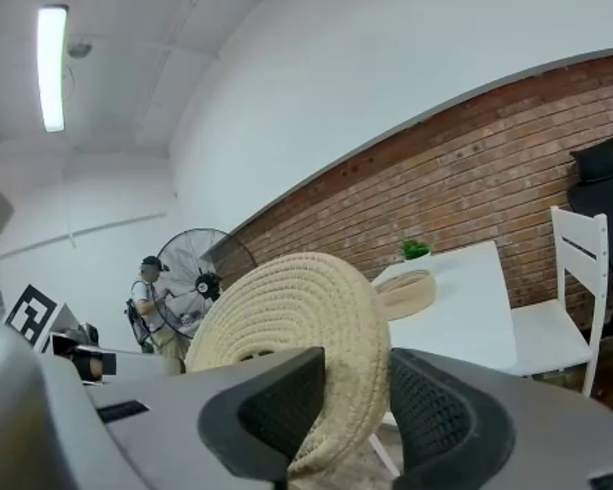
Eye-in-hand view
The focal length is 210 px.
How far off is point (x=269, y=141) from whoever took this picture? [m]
1.456 metres
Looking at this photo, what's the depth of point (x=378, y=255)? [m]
1.219 metres
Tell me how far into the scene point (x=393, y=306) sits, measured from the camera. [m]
0.547 metres
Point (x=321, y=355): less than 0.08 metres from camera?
no
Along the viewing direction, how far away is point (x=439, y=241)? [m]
0.950 metres
